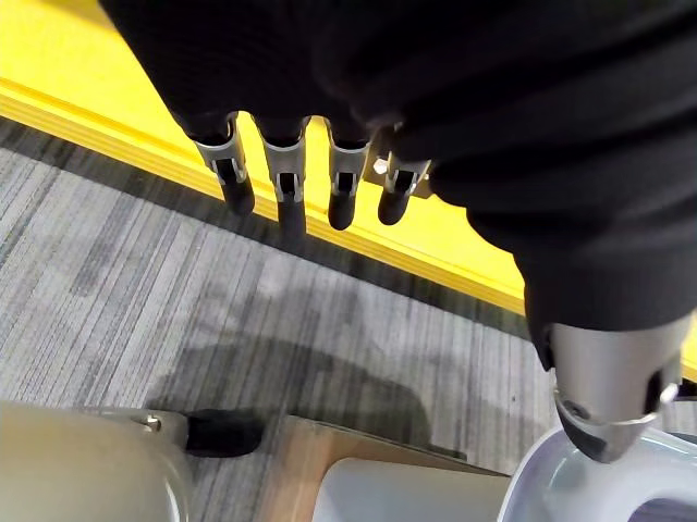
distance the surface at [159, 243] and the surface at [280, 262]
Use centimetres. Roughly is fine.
Approximately 20 centimetres.
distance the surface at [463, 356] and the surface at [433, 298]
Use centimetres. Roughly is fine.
Approximately 13 centimetres.
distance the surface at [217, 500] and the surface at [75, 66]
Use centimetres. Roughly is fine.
Approximately 59 centimetres.
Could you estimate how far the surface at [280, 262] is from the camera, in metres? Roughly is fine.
Approximately 0.61 metres.
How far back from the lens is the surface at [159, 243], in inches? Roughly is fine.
Approximately 22 inches.
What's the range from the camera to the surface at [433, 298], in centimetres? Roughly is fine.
Approximately 68 centimetres.
